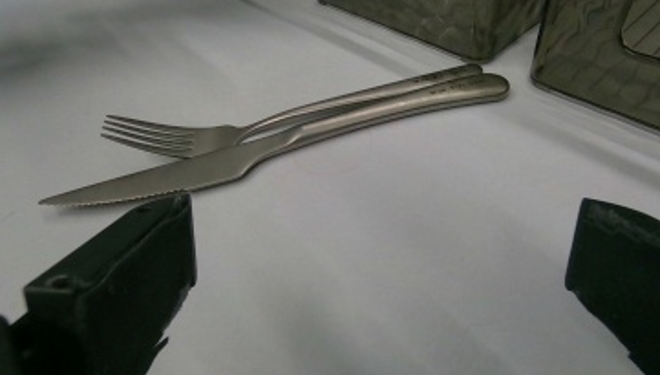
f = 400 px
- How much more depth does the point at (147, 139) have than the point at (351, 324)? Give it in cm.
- About 7.5 cm.
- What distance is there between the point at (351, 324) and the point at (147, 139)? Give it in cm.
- About 14.5 cm.
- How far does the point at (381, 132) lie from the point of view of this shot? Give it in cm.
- About 19.0 cm.
